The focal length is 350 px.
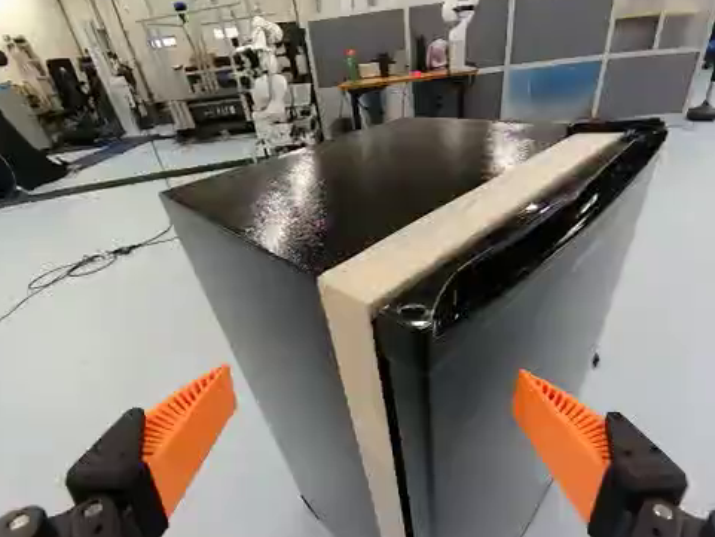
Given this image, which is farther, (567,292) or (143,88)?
(143,88)

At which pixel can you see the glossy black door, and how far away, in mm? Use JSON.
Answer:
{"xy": [519, 342], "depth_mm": 279}

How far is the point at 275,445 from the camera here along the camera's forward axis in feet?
3.24

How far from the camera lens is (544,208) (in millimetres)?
287

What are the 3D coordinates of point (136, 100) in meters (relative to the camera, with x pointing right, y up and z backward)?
(-3.939, 2.974, -6.811)

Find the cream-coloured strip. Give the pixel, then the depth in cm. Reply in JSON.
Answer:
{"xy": [357, 314], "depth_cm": 21.5}

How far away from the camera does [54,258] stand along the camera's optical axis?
2.51 meters

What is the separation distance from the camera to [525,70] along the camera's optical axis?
3216mm

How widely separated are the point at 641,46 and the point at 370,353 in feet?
14.00

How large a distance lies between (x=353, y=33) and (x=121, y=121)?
5.71 metres

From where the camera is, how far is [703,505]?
2.255 ft

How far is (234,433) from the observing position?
104.8cm

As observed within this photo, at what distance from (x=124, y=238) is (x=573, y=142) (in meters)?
2.93

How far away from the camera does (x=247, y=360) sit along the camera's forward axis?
51.9 cm

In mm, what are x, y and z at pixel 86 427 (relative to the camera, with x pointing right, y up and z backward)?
(-884, -524, -1156)

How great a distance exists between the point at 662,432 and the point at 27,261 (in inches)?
138.65

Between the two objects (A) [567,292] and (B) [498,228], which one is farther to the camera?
(A) [567,292]

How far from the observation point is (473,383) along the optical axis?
0.24 metres
